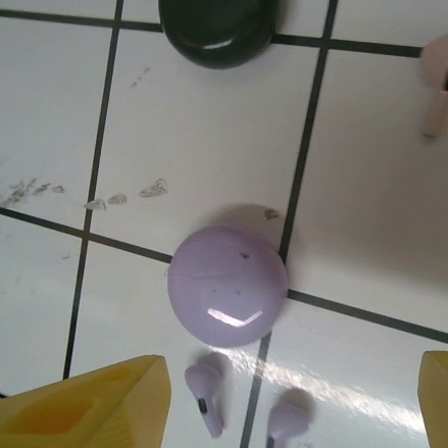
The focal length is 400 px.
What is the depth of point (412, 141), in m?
0.148
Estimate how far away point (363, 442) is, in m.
0.159
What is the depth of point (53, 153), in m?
0.199
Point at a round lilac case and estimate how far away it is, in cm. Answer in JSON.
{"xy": [229, 286], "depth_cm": 15.0}
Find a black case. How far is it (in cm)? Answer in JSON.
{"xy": [218, 18], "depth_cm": 15.0}
